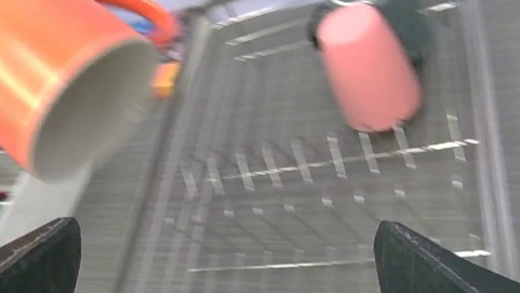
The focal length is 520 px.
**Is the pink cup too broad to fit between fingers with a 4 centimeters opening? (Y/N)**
Y

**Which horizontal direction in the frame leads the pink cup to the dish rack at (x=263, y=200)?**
Left

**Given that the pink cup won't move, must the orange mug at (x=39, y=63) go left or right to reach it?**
Right

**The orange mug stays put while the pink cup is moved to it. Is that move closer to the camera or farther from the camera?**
Closer

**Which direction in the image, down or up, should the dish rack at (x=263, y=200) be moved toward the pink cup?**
Up

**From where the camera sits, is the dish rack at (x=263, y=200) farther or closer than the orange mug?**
Farther

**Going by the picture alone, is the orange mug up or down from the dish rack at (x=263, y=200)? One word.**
Up

